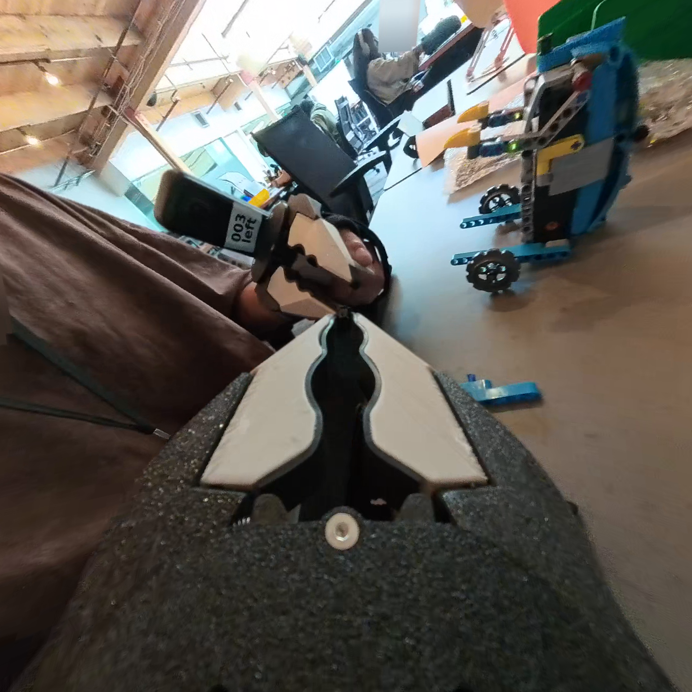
Q: What distance is point <354, 62> from the camera at? In centimetres, please. Leave out the unit.
A: 249
Q: Point <367, 17> is how far from the camera? In centimetres, please. Leave out the unit.
A: 443
Q: Find the depth of point <158, 44>. In centimetres, please. Leave out the unit.
A: 401
Q: Is it the case that point <299, 352> is closer to the camera than point <154, 74>?
A: Yes.
Q: What's the distance to point <14, 408> from the camera position? In centimetres, please. Leave out the unit.
A: 22
Q: Camera-to-point <336, 1> range? In centimetres, please. Leave out the unit.
A: 449
